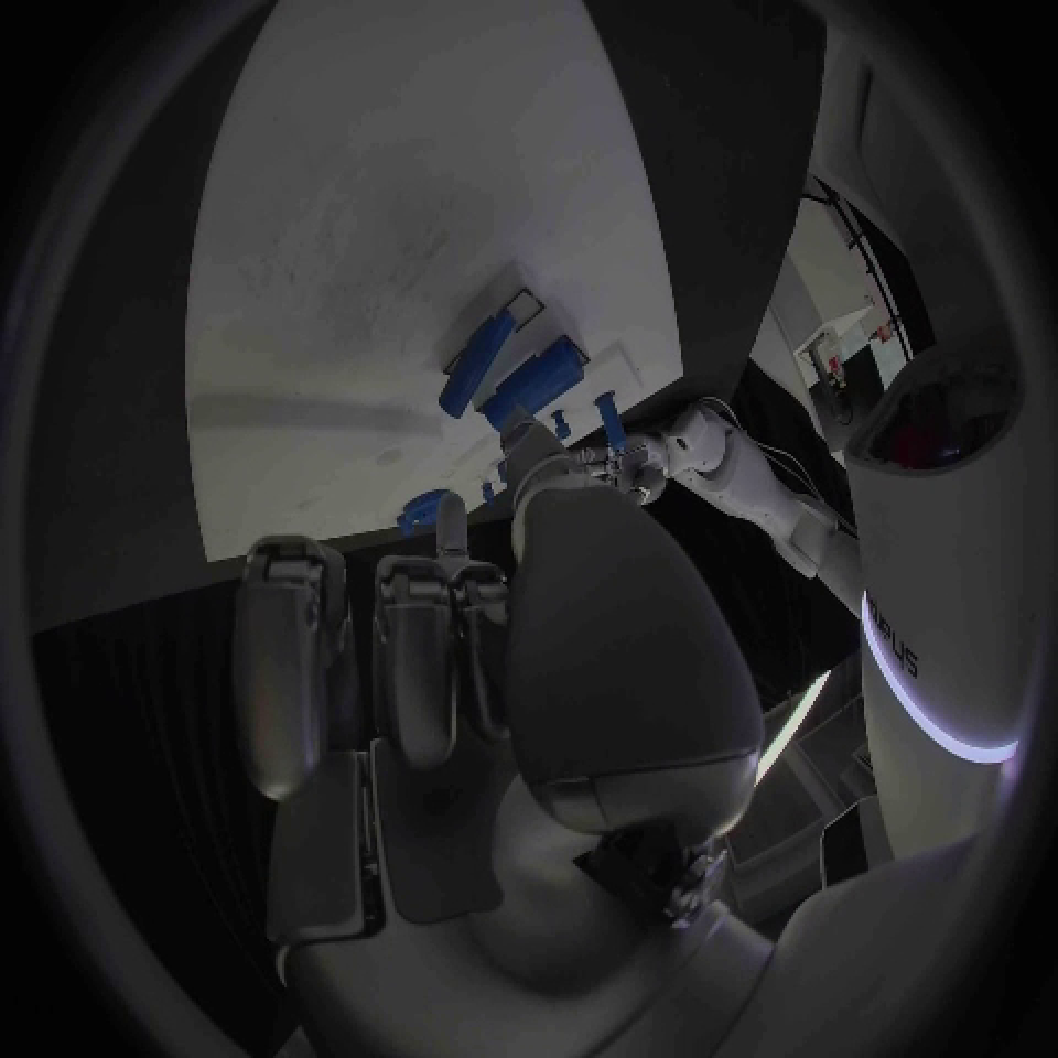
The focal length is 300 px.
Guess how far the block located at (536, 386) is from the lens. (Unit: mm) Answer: 150 mm.
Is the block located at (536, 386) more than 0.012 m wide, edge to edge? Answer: Yep.
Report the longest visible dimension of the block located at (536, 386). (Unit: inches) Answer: 2.4 in.
